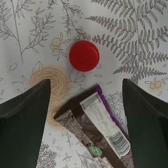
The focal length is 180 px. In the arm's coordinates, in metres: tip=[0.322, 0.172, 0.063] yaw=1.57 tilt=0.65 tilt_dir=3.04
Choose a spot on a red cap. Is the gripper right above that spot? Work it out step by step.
Red cap: pixel (84, 56)
Going straight down, the gripper lands at: (83, 69)
Offset right in the picture ~ 0.001 m
Offset up in the picture ~ 0.014 m
Picture right, in the arm's axes = (cos(yaw), sin(yaw)) = (cos(1.57), sin(1.57)) = (0.001, 1.000)
Picture up, in the arm's axes = (-sin(yaw), cos(yaw)) = (-1.000, 0.001)
Move = offset right * picture right + offset up * picture up = 0.001 * (0.001, 1.000) + 0.014 * (-1.000, 0.001) = (-0.014, 0.001) m
New position = tip + move = (0.322, 0.172) + (-0.014, 0.001) = (0.308, 0.173) m
Distance to move = sqrt((-0.014)**2 + 0.001**2) = 0.014 m
Lined up (within 0.02 m)? 0.014 < 0.02, so yes
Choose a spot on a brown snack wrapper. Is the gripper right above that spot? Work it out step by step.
Brown snack wrapper: pixel (99, 129)
Going straight down, the gripper lands at: (83, 69)
Offset right in the picture ~ 0.016 m
Offset up in the picture ~ -0.066 m
Picture right, in the arm's axes = (cos(yaw), sin(yaw)) = (cos(1.57), sin(1.57)) = (0.001, 1.000)
Picture up, in the arm's axes = (-sin(yaw), cos(yaw)) = (-1.000, 0.001)
Move = offset right * picture right + offset up * picture up = 0.016 * (0.001, 1.000) + (-0.066) * (-1.000, 0.001) = (0.066, 0.016) m
New position = tip + move = (0.322, 0.172) + (0.066, 0.016) = (0.388, 0.188) m
Distance to move = sqrt(0.066**2 + 0.016**2) = 0.068 m
Lined up (within 0.02 m)? 0.068 >= 0.02, so no
